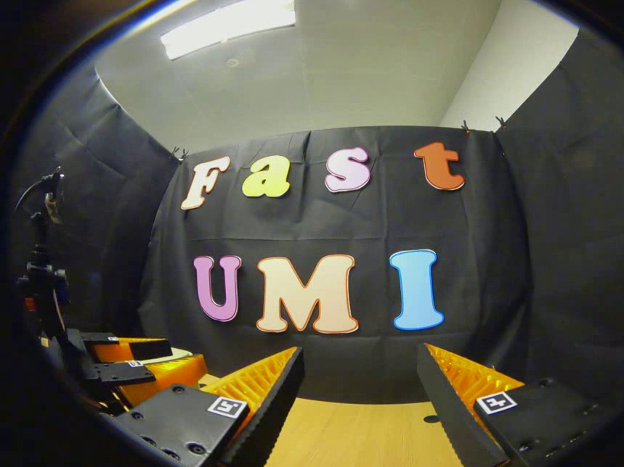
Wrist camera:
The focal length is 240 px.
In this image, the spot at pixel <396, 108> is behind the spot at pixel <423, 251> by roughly 131.8 centimetres.
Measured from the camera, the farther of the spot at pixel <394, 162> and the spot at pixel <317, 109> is the spot at pixel <317, 109>.
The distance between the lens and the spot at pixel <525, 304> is 54.0 centimetres.
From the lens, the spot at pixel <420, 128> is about 96.8 centimetres away.
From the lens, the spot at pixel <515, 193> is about 69.4 centimetres away.
